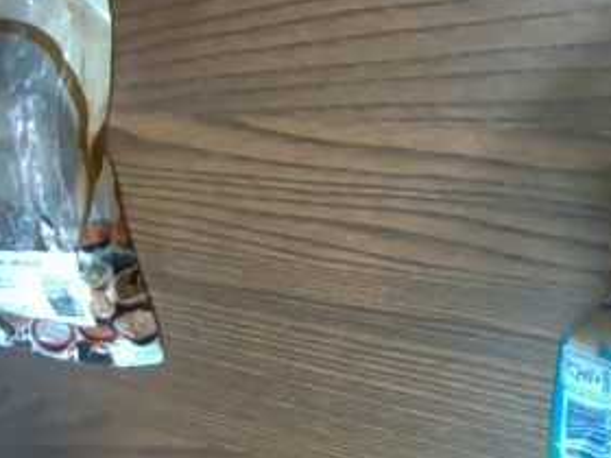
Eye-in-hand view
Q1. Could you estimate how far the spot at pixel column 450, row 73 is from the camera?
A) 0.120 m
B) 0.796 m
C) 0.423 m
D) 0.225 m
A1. D

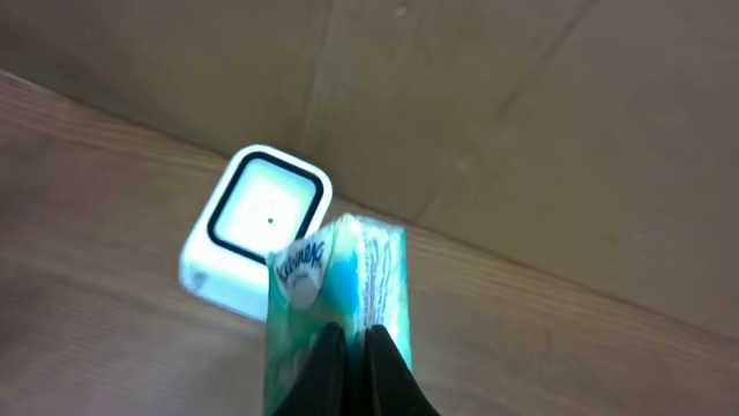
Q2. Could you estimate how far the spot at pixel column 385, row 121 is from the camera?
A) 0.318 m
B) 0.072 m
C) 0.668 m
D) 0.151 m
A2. A

